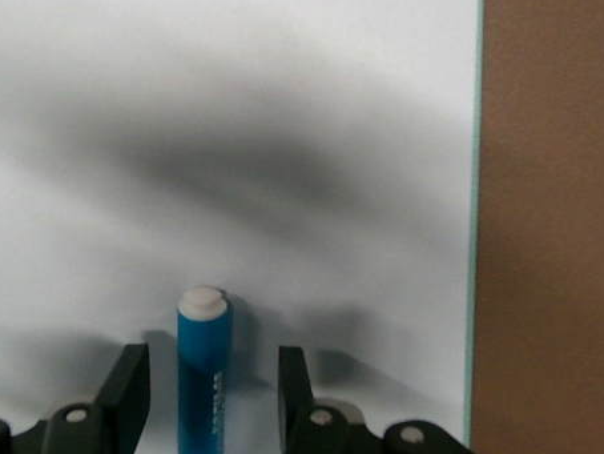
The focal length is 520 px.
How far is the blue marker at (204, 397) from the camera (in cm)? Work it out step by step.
Actual size: about 1.4 cm
Edge pixels: (178, 397), (224, 397)
Size in pixels = 224 - 178 = 46 px
Depth = focal length * actual size / size in pixels = 520 * 1.4 / 46 = 15.8 cm
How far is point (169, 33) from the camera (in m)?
0.150
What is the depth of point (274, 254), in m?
0.164
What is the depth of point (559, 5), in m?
0.148
